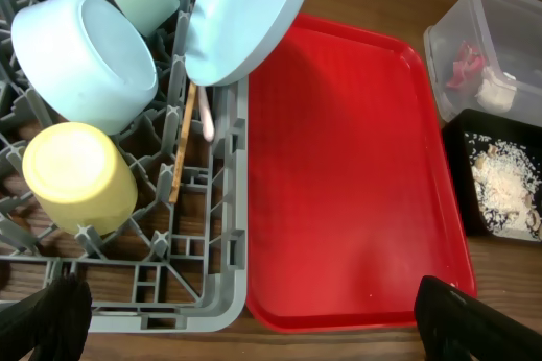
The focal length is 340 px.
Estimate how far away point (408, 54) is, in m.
0.532
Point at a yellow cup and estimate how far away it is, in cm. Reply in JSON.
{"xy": [79, 178], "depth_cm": 21.5}
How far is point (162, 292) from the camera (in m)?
0.309
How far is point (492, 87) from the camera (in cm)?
44.6
